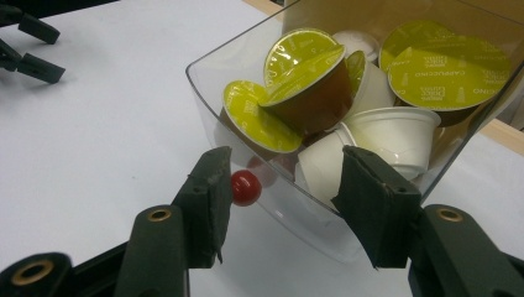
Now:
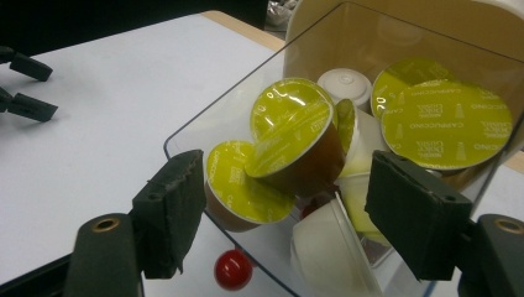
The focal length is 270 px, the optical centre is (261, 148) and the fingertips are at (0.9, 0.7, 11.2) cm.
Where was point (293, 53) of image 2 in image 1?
[305, 15]
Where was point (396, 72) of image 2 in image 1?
[404, 33]
